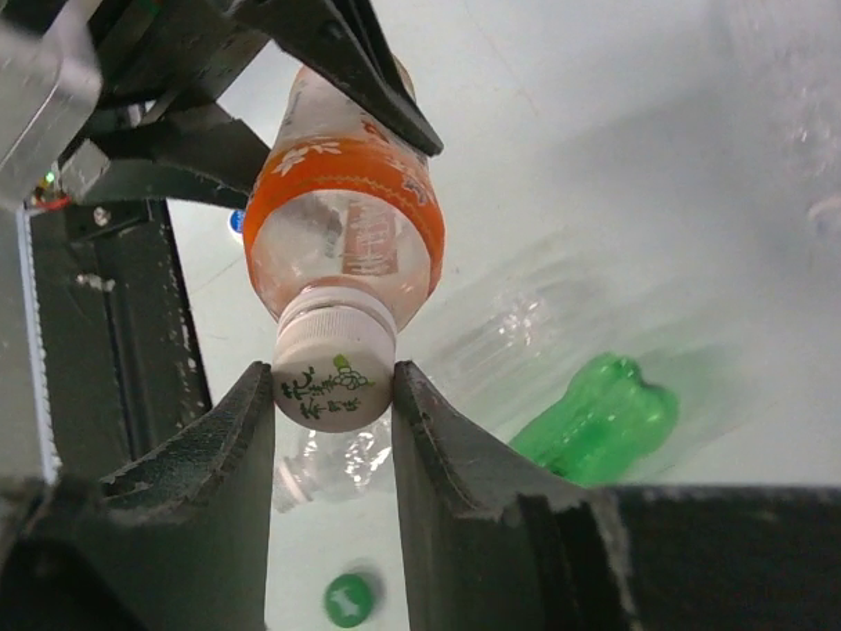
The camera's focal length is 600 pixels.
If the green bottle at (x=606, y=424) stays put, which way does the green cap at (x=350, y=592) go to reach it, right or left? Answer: right
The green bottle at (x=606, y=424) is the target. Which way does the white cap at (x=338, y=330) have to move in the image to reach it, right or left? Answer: right
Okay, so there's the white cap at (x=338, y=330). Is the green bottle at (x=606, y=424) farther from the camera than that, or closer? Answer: farther
